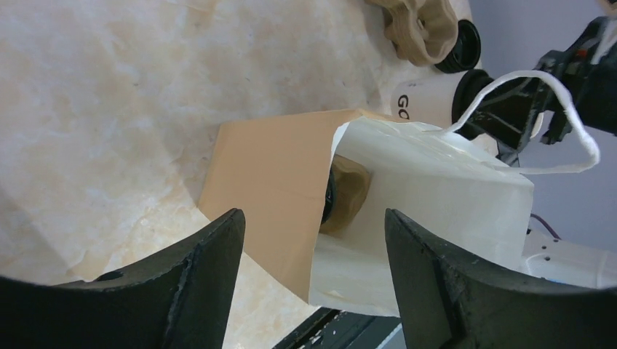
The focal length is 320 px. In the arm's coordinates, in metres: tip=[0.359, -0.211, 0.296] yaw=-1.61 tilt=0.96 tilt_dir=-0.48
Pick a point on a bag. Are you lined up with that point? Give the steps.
Bag: at (440, 181)
Where the gripper would land if lowered straight down: (196, 184)
Error right in the image: about 0.227 m
Error up in the image: about 0.006 m
Image right, in the arm's axes = (cos(yaw), sin(yaw)) = (cos(-1.61), sin(-1.61)) = (-0.039, -0.999)
Image up, in the arm's axes = (-sin(yaw), cos(yaw)) = (0.999, -0.039)
Move = error right * image right + error up * image up = 0.227 * (-0.039, -0.999) + 0.006 * (0.999, -0.039) = (-0.003, -0.227) m
New position = tip + move = (0.359, -0.211) + (-0.003, -0.227) = (0.356, -0.438) m
Length of the move = sqrt((-0.003)^2 + (-0.227)^2) = 0.227 m
Lined up (within 0.02 m)? 0.227 >= 0.02, so no
